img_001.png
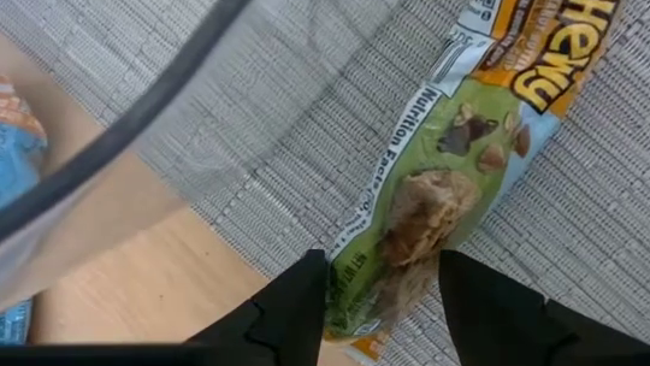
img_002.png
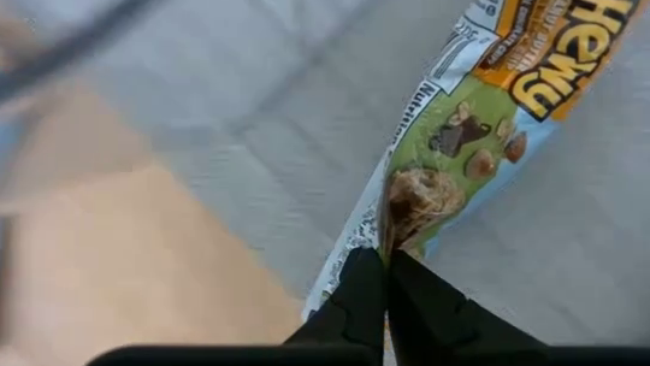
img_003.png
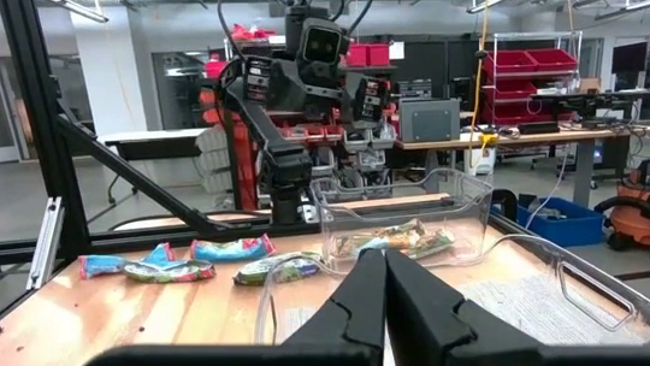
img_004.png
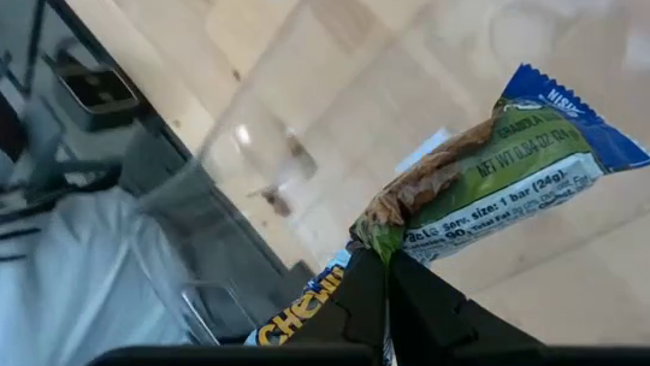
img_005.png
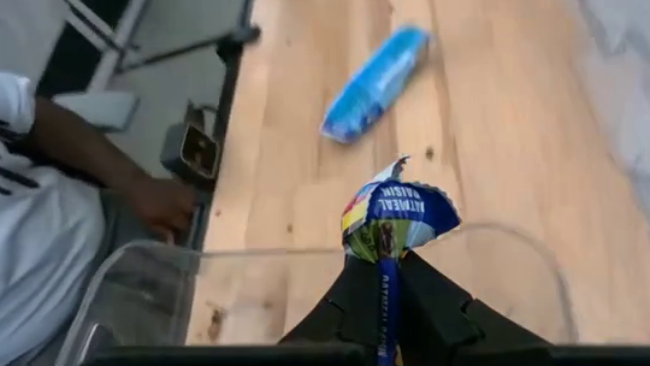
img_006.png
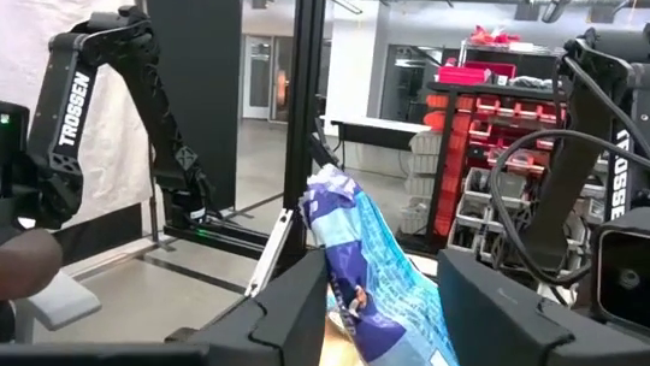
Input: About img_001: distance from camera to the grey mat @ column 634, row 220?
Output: 10.6 cm
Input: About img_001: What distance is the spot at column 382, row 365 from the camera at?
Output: 13.4 cm
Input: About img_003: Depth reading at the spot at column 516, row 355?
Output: 3.9 cm
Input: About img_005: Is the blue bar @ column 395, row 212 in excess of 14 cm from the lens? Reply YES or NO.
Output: NO
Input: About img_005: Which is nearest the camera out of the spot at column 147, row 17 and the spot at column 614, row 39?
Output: The spot at column 614, row 39
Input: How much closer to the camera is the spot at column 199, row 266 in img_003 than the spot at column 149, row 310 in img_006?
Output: 131.5 cm
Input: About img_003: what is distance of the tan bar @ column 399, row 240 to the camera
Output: 56.4 cm
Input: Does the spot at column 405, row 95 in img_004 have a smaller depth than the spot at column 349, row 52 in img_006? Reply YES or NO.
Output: YES
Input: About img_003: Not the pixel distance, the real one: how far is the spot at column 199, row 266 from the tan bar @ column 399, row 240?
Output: 28.9 cm
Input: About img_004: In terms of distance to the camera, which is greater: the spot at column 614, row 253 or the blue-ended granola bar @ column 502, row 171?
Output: The spot at column 614, row 253
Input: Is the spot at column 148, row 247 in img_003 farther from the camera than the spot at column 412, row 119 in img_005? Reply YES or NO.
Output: YES
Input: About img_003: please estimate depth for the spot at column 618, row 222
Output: 234.7 cm
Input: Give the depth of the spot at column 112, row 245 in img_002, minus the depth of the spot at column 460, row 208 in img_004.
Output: 4.9 cm
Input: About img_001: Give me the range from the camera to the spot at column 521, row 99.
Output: 8.9 cm
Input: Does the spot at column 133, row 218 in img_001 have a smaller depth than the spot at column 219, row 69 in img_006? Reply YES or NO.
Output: YES
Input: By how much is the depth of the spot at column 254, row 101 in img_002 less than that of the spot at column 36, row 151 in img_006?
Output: 30.8 cm
